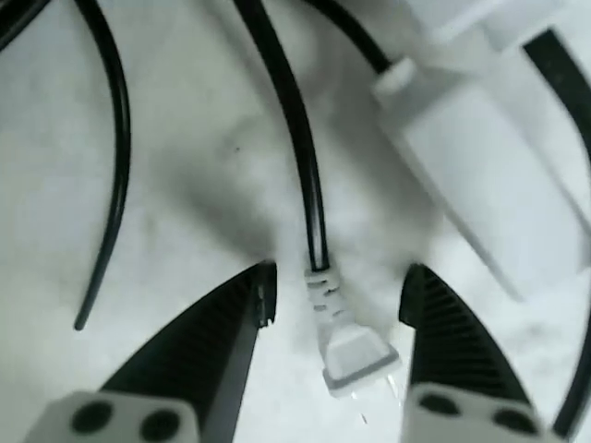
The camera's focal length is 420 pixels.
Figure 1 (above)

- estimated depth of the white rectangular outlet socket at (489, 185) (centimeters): 7.9
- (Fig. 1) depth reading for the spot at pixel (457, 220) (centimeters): 8.4
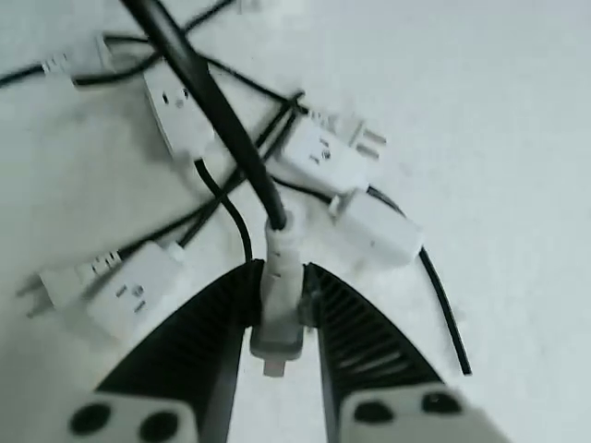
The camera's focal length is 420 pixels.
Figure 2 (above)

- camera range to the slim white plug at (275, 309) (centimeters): 12.2
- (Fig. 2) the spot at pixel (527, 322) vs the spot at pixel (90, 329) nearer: spot at pixel (90, 329)
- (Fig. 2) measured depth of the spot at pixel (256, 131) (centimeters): 25.8
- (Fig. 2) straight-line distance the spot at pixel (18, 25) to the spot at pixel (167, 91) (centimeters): 9.9
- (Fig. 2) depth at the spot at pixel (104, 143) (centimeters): 24.1
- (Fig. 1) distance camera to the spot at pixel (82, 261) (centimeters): 12.3
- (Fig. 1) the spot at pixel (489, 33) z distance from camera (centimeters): 7.3
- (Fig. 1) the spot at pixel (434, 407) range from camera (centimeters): 7.5
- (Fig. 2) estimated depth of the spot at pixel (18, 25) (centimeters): 24.3
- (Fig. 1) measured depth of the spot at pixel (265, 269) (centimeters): 11.5
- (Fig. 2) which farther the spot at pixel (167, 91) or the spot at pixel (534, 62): spot at pixel (534, 62)
